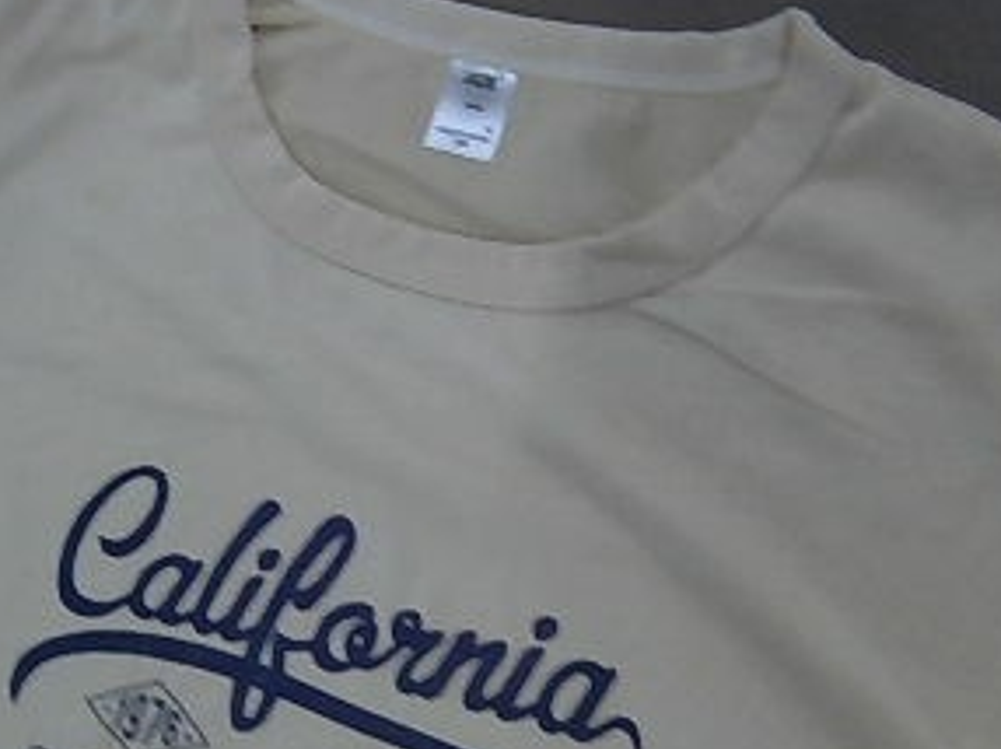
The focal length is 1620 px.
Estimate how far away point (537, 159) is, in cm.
43.6
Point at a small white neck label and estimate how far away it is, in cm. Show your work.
Position in the image: (474, 103)
Edges: (458, 154), (488, 65)
Apparent span = √((488 − 458)² + (154 − 65)²) = 94 px
Real span ≈ 2.6 cm
Depth = focal length × real span / apparent span = 1620 × 2.6 / 94 = 44.8 cm
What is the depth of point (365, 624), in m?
0.43
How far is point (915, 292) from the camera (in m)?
0.39
